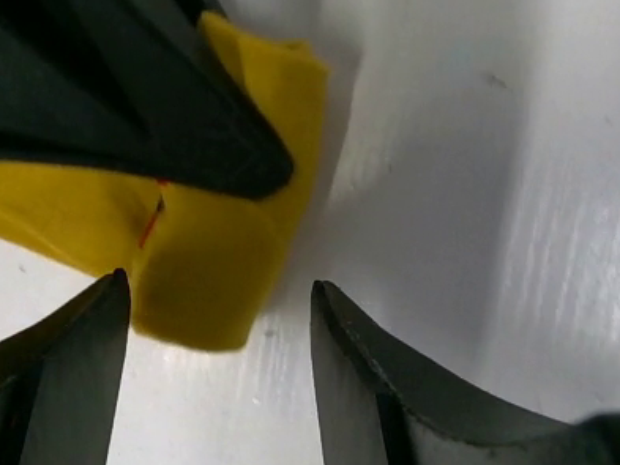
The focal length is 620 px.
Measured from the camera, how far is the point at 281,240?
0.163 metres

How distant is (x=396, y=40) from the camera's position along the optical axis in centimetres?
16.1

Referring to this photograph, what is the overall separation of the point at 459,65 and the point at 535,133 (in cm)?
2.5

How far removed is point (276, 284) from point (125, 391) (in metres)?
0.071

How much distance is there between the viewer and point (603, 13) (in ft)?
0.478

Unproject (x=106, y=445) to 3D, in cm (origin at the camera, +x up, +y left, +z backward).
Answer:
(-4.4, 4.2, -12.4)

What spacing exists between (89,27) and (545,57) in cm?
10.5

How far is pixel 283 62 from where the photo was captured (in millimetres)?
152

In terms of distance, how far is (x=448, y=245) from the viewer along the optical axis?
16.5 cm

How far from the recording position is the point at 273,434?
0.628 ft

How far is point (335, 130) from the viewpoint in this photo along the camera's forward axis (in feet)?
0.558

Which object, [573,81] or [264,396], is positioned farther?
[264,396]

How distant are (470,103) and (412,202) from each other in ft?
0.095

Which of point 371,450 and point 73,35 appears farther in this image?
point 73,35

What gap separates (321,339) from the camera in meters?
0.135

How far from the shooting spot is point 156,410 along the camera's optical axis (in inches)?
8.07

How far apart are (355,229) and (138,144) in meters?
0.065

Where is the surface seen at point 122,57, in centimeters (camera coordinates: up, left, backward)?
(3.7, 3.9, -12.5)

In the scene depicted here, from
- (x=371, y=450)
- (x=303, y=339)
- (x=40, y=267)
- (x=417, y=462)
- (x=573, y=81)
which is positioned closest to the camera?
(x=417, y=462)

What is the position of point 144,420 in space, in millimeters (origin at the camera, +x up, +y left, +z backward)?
(-64, 57, -207)

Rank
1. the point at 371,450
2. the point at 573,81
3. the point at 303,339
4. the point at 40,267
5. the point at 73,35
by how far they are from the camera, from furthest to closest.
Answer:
the point at 40,267
the point at 303,339
the point at 573,81
the point at 73,35
the point at 371,450

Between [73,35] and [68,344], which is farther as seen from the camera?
[73,35]

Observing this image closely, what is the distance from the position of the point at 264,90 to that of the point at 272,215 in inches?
1.24
